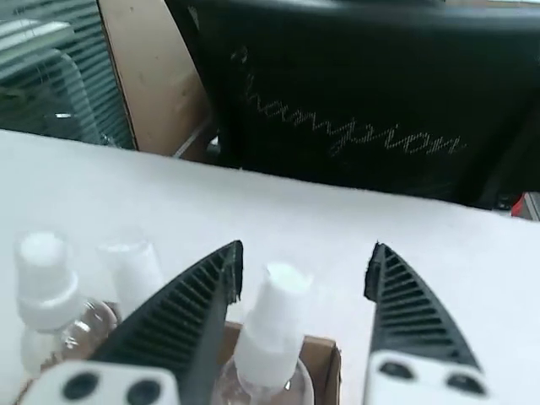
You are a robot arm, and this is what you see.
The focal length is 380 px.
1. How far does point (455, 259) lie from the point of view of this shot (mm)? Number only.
322
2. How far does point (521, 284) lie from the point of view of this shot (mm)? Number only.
301
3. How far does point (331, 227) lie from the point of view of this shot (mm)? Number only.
353
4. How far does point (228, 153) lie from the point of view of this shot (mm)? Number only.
626
